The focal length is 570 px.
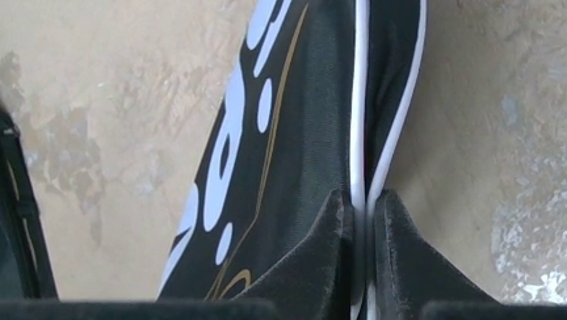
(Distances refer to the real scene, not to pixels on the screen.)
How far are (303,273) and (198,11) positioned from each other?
0.31 metres

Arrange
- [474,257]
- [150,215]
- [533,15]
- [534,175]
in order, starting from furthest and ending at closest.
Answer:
[150,215] → [474,257] → [534,175] → [533,15]

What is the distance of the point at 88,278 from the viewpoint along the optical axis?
0.52 metres

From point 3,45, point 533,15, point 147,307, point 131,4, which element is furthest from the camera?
point 3,45

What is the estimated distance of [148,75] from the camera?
1.369 feet

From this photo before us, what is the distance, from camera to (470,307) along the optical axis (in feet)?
0.11

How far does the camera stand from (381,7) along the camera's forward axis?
140 millimetres

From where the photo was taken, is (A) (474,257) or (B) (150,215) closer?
(A) (474,257)

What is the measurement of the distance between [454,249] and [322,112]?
7.81 inches

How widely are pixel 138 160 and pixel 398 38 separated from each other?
33.8 cm

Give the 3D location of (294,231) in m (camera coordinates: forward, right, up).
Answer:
(0.159, 0.004, -0.020)

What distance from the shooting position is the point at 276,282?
0.09m

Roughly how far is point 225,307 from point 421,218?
303 mm

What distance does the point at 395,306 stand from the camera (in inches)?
2.95

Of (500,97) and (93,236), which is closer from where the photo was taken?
(500,97)

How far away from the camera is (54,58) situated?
0.47 m

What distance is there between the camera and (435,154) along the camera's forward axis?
0.31m

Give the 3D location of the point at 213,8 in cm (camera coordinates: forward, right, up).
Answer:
(37.0, -4.3, 9.6)

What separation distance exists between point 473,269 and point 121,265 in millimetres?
296

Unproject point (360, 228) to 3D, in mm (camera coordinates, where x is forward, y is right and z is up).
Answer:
(112, 15, -14)

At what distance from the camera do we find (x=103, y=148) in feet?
1.52

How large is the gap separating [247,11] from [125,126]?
0.476 feet

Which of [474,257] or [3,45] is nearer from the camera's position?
[474,257]
